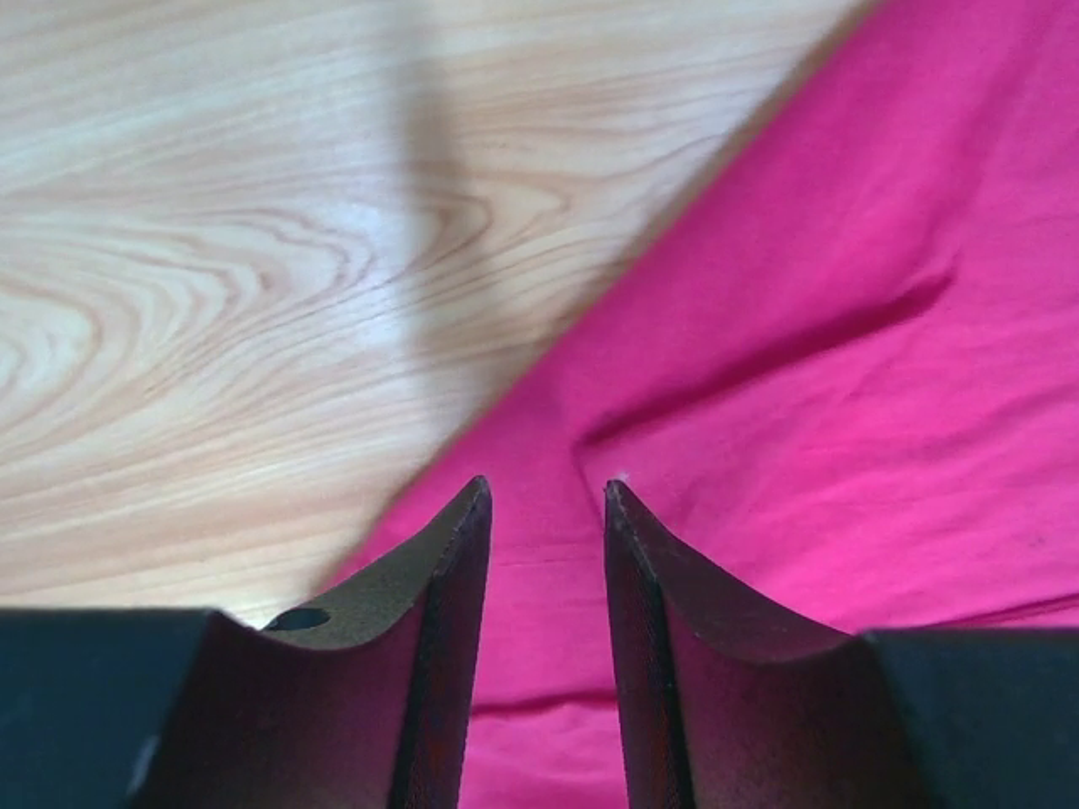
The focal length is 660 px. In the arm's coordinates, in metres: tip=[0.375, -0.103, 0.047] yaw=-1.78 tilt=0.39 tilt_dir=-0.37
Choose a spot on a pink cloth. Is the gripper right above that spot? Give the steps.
Pink cloth: at (830, 378)
Going straight down, the gripper lands at: (538, 423)
Offset right in the image: about 0.079 m
Offset up in the image: about 0.012 m
Image right, in the arm's axes = (cos(yaw), sin(yaw)) = (cos(-1.78), sin(-1.78)) = (-0.208, -0.978)
Image up, in the arm's axes = (-sin(yaw), cos(yaw)) = (0.978, -0.208)
Move = offset right * image right + offset up * image up = 0.079 * (-0.208, -0.978) + 0.012 * (0.978, -0.208) = (-0.005, -0.080) m
Target = tip + move = (0.375, -0.103) + (-0.005, -0.080) = (0.370, -0.183) m
Length of the move = sqrt((-0.005)^2 + (-0.080)^2) = 0.080 m
Lined up (within 0.02 m)? 0.080 >= 0.02, so no
